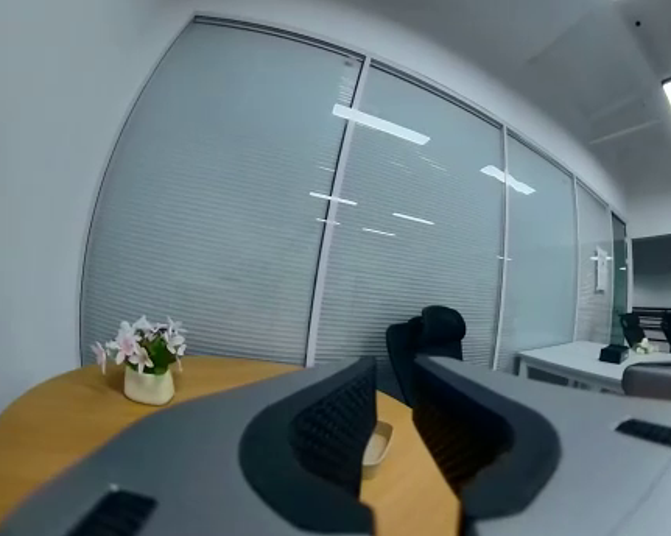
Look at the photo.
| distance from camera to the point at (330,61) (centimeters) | 101.0 |
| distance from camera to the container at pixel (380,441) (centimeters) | 47.7 |
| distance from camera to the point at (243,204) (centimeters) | 96.3 |
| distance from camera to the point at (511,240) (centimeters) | 122.1 |
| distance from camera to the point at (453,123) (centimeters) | 114.4 |
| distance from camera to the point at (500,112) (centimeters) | 122.6 |
